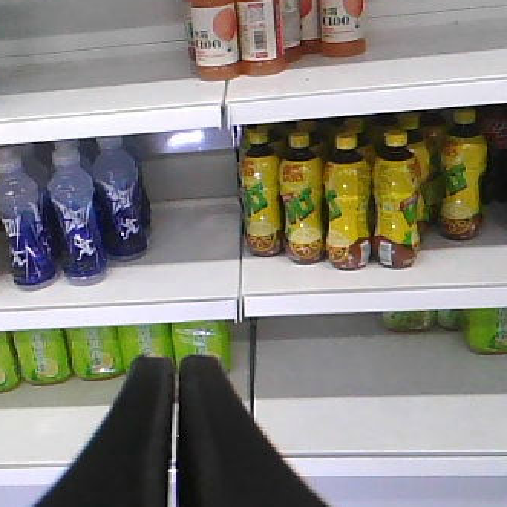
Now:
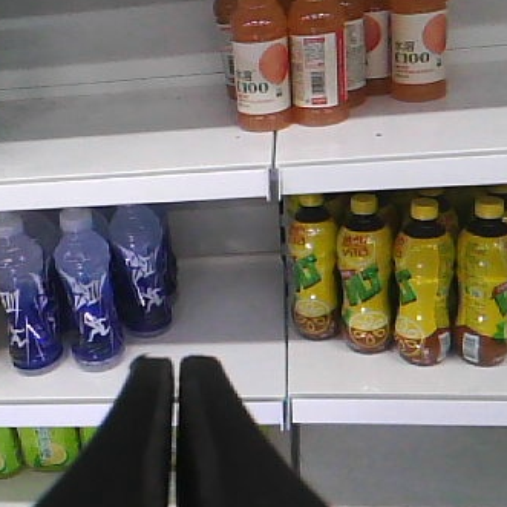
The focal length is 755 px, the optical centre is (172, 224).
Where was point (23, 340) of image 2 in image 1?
[23, 260]
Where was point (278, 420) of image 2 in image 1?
[233, 315]
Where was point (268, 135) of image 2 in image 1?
[221, 83]
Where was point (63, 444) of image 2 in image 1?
[55, 359]
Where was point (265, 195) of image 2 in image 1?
[217, 127]
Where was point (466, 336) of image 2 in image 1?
[381, 244]
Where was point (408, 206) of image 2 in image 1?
[334, 139]
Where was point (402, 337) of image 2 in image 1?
[331, 247]
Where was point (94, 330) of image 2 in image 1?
[82, 250]
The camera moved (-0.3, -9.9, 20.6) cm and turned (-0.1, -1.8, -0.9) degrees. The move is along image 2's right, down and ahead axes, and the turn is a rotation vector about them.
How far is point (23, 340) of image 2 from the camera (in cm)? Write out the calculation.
In image 1: (23, 260)
Lens distortion: small
Without the rotation = (23, 260) rotated by (0.1, 1.8, 0.9) degrees = (47, 256)
Disparity in y = 256 - 340 = -84 px
Pixels from centre = 256 - 224 = 32 px
Depth = (focal length × move down - pixels from centre × move ahead) / disparity = (755 × (-9.9) - 32 × 20.6) / (-84) = (-7474.5 - 659.2) / (-84) = -8133.7 / (-84) = 96.8 cm
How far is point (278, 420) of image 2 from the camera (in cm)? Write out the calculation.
In image 1: (233, 315)
Lens distortion: small
Without the rotation = (233, 315) rotated by (0.1, 1.8, 0.9) degrees = (255, 315)
Disparity in y = 315 - 420 = -105 px
Pixels from centre = 315 - 224 = 91 px
Depth = (focal length × move down - pixels from centre × move ahead) / disparity = (755 × (-9.9) - 91 × 20.6) / (-105) = (-7474.5 - 1874.6) / (-105) = -9349.1 / (-105) = 89.0 cm
